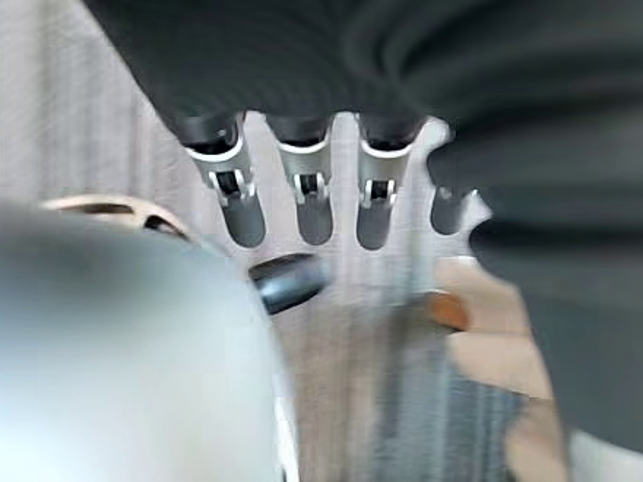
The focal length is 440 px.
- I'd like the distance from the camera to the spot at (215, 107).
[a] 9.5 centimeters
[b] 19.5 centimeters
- a
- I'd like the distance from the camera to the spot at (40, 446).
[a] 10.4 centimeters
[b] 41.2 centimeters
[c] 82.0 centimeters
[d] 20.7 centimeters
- a
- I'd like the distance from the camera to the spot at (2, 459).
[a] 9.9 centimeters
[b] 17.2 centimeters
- a
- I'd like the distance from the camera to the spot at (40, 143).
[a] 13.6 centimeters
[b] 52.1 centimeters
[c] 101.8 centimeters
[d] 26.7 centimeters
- b
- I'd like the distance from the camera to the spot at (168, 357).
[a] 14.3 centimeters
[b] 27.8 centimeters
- a
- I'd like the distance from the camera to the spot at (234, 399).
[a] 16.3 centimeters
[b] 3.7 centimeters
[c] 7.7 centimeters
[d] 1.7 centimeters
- a
